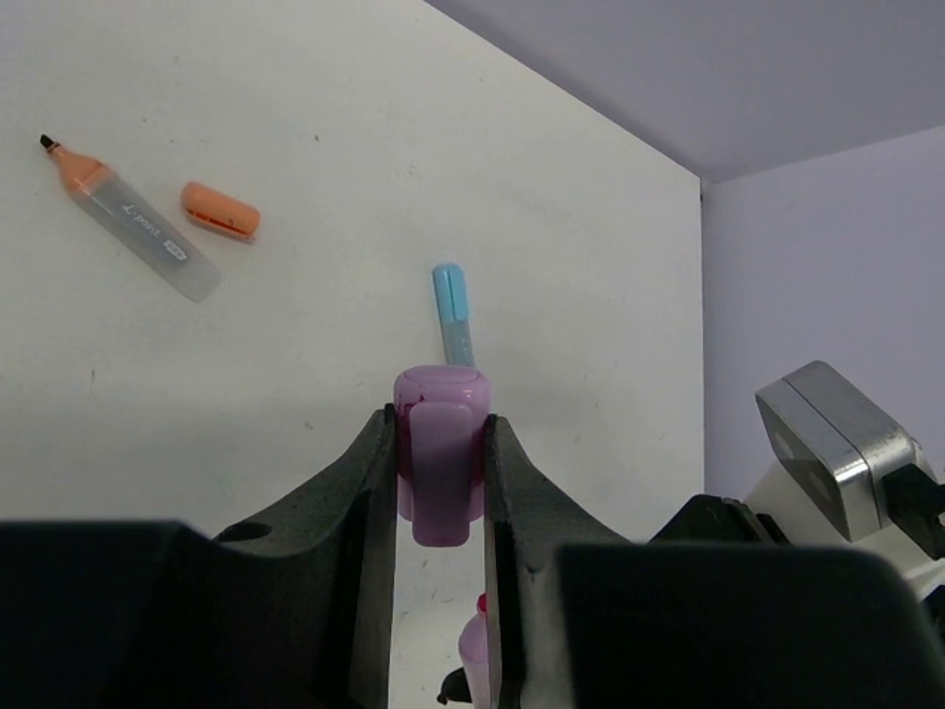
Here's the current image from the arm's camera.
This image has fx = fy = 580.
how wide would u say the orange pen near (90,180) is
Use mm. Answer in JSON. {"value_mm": 24}
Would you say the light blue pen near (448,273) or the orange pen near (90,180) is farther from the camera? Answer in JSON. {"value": "light blue pen"}
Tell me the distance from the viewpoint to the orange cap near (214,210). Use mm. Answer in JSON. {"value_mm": 324}
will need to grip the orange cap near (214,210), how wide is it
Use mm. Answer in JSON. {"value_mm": 21}
